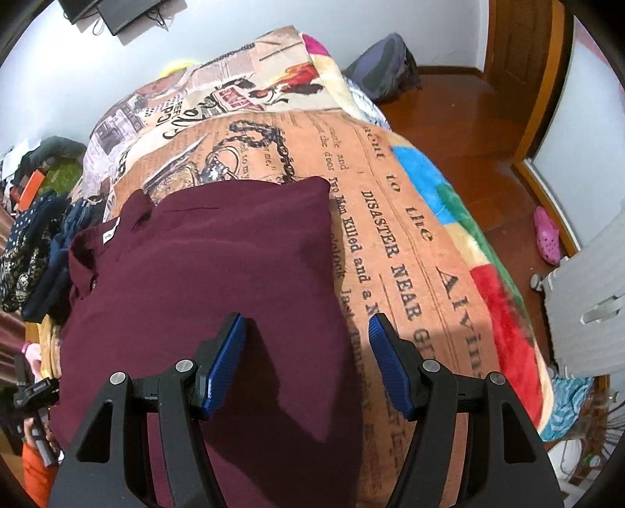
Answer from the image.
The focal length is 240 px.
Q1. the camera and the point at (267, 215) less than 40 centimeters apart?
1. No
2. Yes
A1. 2

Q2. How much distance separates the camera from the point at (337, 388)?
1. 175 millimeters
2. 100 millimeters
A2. 2

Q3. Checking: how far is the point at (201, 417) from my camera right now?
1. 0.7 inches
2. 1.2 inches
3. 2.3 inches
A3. 3

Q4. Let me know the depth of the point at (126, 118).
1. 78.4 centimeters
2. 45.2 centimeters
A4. 2

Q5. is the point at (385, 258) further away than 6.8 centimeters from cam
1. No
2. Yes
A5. 2

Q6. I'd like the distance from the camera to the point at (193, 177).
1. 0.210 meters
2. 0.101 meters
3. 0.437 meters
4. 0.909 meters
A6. 1

